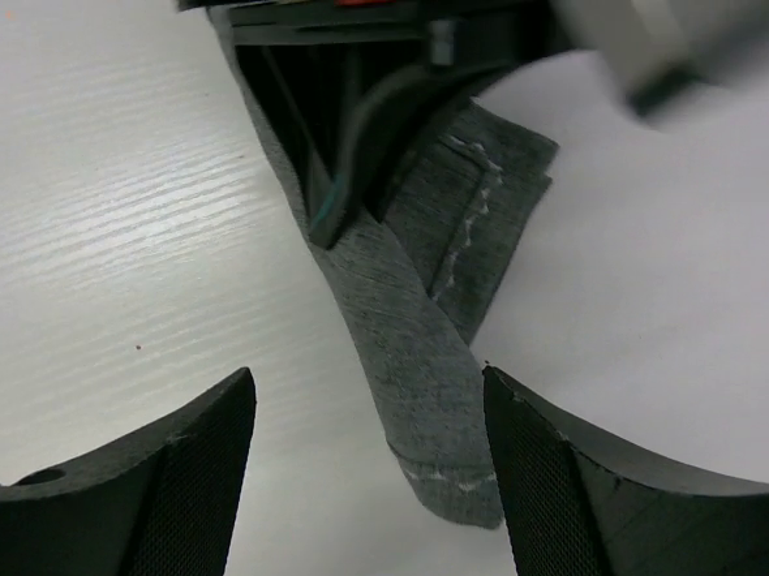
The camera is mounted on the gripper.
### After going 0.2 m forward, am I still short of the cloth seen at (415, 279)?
no

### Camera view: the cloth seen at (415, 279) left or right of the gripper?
right

